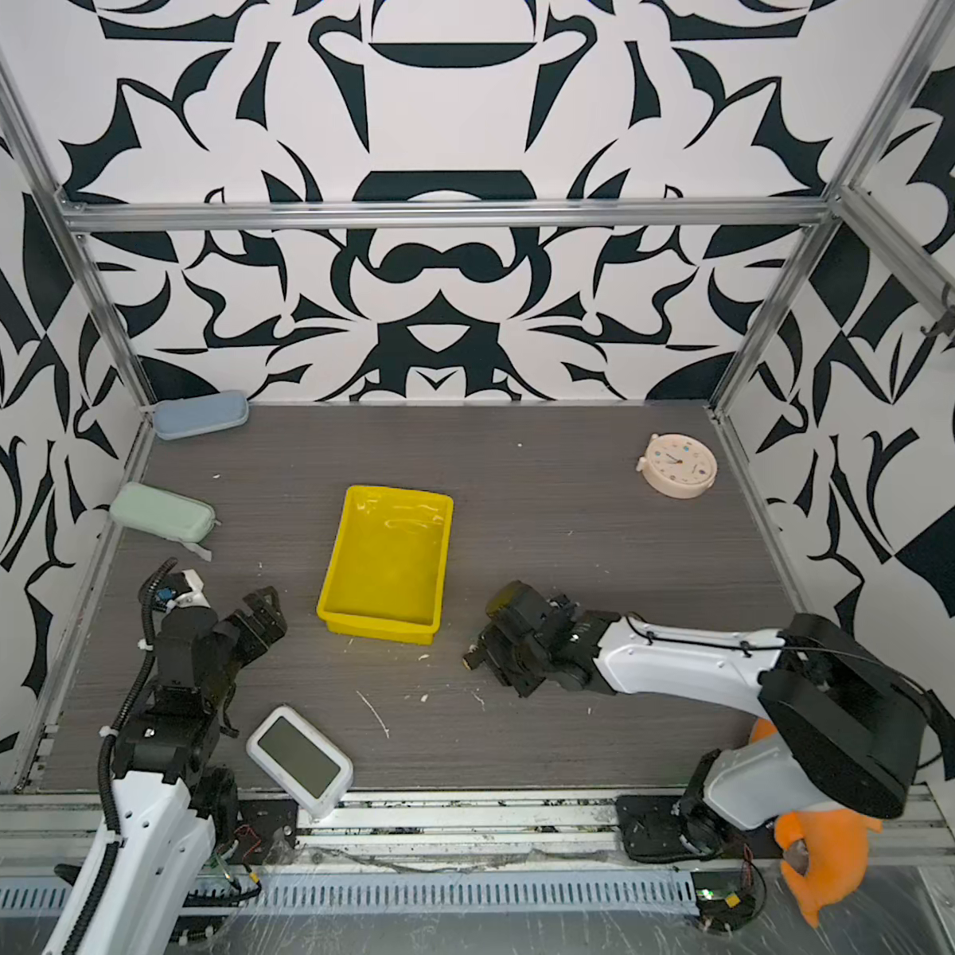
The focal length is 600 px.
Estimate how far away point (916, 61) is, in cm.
78.0
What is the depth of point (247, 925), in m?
0.694
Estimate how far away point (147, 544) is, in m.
1.034
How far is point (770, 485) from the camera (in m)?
1.158
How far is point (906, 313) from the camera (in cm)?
82.4
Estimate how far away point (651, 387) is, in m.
1.264
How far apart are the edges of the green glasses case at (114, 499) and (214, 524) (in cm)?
18.8
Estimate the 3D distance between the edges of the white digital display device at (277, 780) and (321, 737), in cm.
7.2
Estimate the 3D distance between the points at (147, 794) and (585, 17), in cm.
100.3
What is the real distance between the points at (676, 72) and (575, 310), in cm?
39.4
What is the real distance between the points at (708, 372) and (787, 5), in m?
0.620
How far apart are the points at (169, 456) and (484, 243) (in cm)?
72.0
